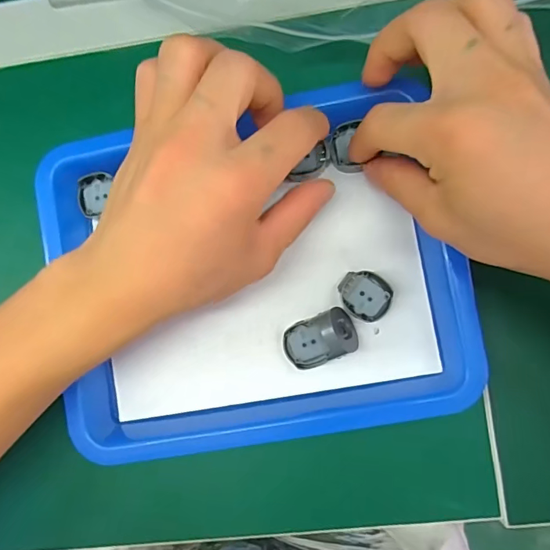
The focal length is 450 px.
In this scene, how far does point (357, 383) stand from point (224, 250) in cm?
11.1

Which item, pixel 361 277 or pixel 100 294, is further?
pixel 361 277

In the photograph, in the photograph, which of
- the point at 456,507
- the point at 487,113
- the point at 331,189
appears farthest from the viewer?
the point at 456,507

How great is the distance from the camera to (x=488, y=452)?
243mm

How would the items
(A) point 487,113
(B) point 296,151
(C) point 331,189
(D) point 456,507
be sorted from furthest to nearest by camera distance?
(D) point 456,507, (C) point 331,189, (B) point 296,151, (A) point 487,113

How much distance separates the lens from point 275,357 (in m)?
0.25

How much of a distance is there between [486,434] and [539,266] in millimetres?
112

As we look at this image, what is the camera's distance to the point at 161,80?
0.18 metres

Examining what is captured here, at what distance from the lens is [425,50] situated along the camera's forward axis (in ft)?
0.60

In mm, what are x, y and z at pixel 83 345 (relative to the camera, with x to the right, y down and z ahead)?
(-82, 30, 192)

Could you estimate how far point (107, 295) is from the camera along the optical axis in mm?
190

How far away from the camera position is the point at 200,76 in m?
0.18

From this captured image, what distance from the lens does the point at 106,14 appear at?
269 mm

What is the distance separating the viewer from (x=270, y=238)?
0.20 meters

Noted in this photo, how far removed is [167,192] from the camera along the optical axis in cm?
17.2

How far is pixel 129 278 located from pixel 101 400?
10.2 cm

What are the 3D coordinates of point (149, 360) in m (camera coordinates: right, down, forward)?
(-0.073, 0.049, 0.259)

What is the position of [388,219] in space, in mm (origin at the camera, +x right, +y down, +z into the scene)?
(62, -30, 246)

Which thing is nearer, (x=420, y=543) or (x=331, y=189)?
(x=331, y=189)

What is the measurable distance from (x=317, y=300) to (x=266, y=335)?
35 mm

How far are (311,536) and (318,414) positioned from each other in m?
0.13

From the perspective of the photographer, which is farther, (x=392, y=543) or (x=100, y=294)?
(x=392, y=543)

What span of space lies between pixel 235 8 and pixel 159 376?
0.22m
